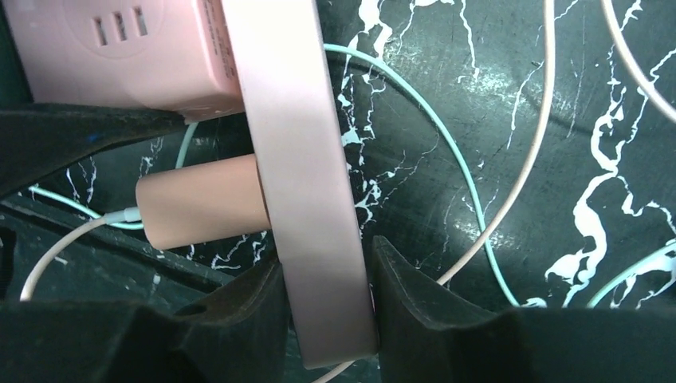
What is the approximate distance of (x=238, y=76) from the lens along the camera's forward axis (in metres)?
0.115

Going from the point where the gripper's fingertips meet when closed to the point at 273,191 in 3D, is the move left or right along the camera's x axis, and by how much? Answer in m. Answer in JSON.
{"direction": "left", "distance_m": 0.018}

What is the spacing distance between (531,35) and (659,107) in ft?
0.235

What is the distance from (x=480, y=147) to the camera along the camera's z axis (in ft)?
0.606

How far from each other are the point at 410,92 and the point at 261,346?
5.33 inches

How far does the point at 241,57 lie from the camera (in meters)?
0.103

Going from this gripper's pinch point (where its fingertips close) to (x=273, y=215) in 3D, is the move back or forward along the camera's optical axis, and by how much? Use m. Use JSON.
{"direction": "back", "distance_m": 0.040}

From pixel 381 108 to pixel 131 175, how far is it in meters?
0.164

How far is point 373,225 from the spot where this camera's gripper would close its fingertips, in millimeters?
58

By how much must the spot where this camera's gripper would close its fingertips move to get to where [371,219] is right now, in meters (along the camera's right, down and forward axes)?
(0.021, -0.005, 0.054)

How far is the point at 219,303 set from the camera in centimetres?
7.3

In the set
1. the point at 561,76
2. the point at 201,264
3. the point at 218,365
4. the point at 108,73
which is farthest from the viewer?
the point at 201,264

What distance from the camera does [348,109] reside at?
0.191 m

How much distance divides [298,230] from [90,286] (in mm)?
225

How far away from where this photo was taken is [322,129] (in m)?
0.107

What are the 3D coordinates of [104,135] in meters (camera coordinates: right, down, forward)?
(-0.059, -0.015, 0.087)

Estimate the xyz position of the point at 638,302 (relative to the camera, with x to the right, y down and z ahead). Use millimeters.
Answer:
(166, 60, 189)

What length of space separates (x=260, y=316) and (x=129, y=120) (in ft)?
0.217

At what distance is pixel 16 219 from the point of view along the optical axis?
0.245m

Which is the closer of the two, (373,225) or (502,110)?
(502,110)

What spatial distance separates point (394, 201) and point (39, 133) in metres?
0.159

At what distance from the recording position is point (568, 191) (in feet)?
0.599

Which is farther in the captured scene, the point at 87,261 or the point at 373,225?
the point at 87,261

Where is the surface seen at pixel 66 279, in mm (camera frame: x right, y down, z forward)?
(-200, 62, 251)

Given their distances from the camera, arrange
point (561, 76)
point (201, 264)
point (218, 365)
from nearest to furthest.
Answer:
1. point (218, 365)
2. point (561, 76)
3. point (201, 264)

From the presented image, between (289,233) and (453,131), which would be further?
(453,131)

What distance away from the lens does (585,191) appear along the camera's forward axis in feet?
0.595
